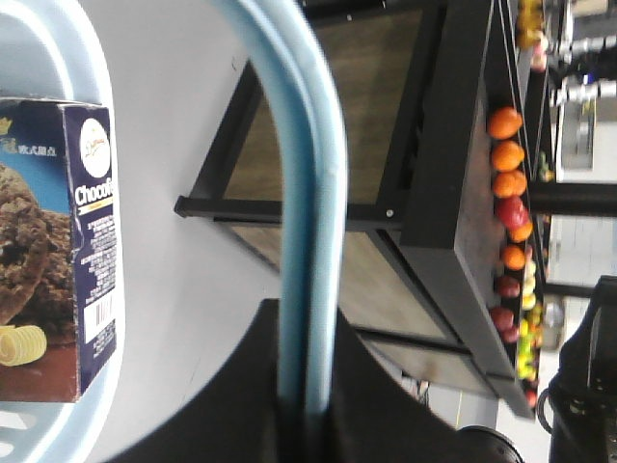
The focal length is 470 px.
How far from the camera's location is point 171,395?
4.357 ft

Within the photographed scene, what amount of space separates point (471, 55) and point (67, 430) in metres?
1.078

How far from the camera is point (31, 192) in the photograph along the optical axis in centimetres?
19.1

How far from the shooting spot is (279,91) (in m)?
0.077

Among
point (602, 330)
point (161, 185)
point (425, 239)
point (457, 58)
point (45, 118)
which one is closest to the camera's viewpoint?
point (45, 118)

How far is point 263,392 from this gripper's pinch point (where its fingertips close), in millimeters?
45

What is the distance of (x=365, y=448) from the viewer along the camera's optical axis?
6.1 centimetres

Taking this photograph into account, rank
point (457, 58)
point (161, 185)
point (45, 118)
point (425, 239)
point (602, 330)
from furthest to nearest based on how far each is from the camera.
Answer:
point (161, 185)
point (457, 58)
point (425, 239)
point (602, 330)
point (45, 118)

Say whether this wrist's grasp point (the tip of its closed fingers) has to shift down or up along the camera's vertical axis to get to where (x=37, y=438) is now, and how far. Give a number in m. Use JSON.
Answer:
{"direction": "down", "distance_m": 0.093}

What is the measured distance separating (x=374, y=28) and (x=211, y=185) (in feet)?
2.112

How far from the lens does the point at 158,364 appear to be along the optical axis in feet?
4.216

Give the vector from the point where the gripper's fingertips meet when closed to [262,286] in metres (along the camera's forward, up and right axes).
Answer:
(1.551, -0.240, -0.121)

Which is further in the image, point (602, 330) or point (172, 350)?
point (172, 350)

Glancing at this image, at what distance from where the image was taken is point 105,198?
0.218 metres

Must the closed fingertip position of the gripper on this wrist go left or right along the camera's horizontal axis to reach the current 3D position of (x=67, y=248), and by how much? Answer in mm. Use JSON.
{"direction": "left", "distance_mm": 94}

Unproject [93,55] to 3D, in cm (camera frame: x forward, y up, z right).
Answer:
(20.9, 6.7, -8.8)

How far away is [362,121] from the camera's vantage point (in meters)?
1.197

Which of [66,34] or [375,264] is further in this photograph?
[375,264]

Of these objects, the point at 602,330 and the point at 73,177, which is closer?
the point at 73,177

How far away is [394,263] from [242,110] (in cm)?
65.6

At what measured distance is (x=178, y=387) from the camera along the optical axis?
4.437ft

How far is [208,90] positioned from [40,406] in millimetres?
1238

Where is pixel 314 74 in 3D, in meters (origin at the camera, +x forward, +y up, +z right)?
(0.076, 0.022, 0.003)

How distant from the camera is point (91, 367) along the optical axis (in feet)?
0.701

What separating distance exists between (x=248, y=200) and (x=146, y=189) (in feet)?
0.857

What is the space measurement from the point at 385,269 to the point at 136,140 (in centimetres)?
73.3

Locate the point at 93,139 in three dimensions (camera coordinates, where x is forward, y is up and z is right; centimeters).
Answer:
(20.5, 3.0, -8.7)
